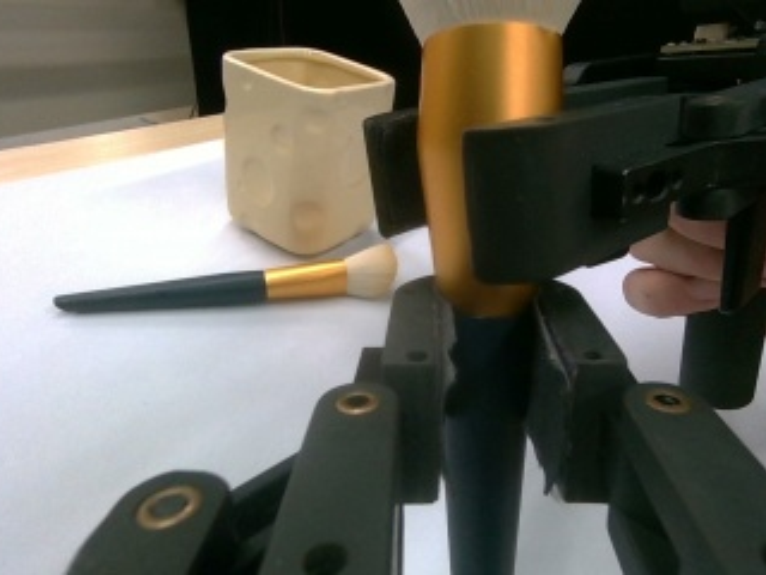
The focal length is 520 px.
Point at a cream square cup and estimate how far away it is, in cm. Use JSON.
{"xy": [305, 94], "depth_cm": 27.2}
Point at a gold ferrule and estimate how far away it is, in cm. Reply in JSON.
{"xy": [312, 281], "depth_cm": 29.4}
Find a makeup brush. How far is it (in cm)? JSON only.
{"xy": [357, 276], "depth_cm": 30.0}
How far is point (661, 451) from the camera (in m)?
0.05
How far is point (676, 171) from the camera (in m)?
0.09
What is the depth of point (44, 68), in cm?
126.8
